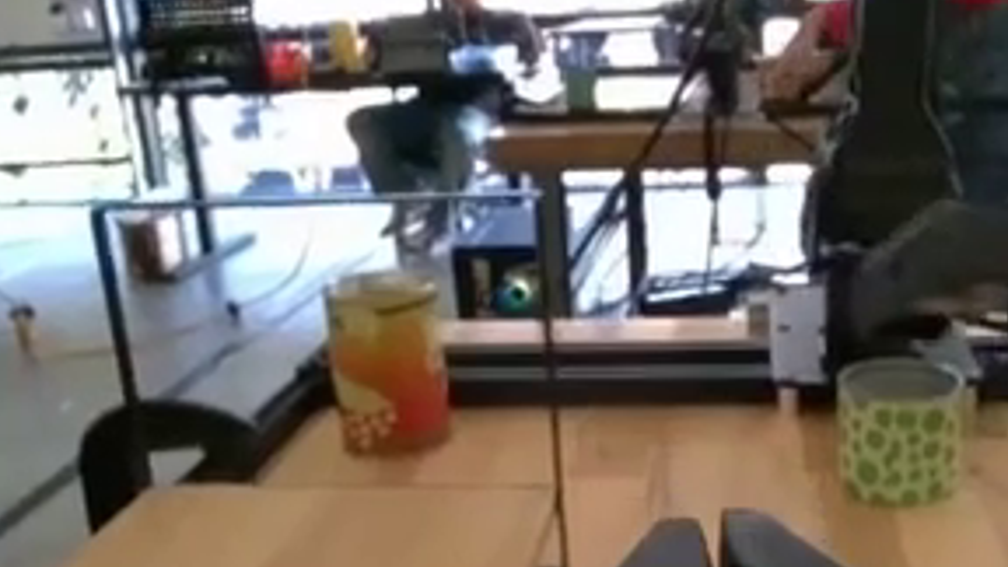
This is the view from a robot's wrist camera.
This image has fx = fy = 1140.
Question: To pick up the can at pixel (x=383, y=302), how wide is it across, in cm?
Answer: 6.5

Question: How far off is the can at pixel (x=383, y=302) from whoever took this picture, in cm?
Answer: 63.8

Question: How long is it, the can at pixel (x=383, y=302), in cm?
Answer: 10.2

